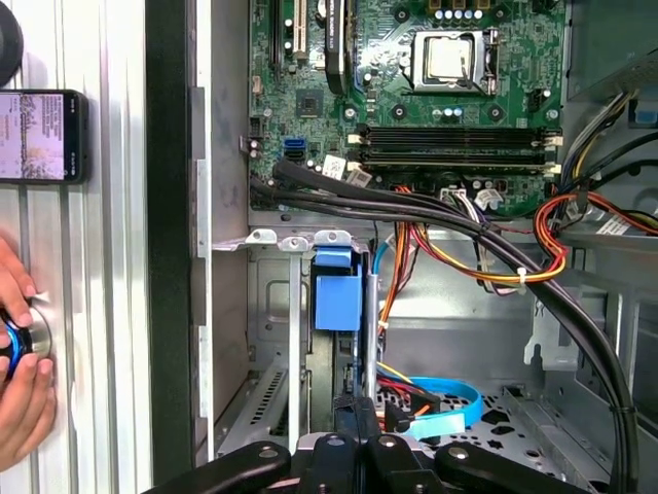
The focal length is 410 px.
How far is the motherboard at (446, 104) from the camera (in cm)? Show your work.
True size: about 24.6 cm
Opposite edges: (249, 98), (561, 109)
Size in pixels = sqrt((561 - 249)^2 + (109 - 98)^2) = 312 px
Distance = focal length * true size / size in pixels = 410 * 24.6 / 312 = 32.3 cm
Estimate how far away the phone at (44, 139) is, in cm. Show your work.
True size: about 7.9 cm
Opposite edges: (44, 90), (44, 183)
Size in pixels = 183 - 90 = 93 px
Distance = focal length * true size / size in pixels = 410 * 7.9 / 93 = 34.8 cm
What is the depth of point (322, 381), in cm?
20.2
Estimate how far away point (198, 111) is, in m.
0.18
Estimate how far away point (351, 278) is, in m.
0.19
